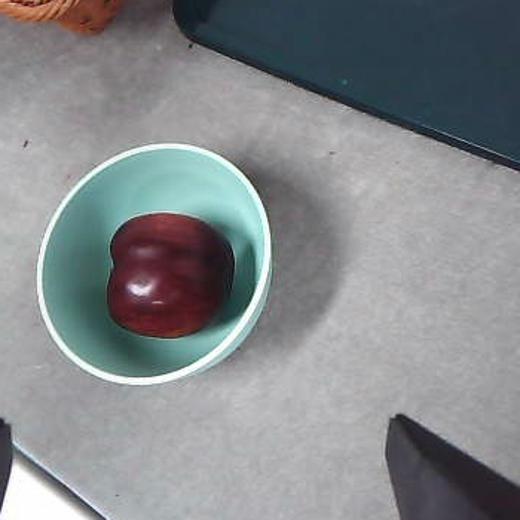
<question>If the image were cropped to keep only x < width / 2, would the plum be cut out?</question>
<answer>no</answer>
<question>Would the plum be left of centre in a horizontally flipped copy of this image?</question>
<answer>no</answer>
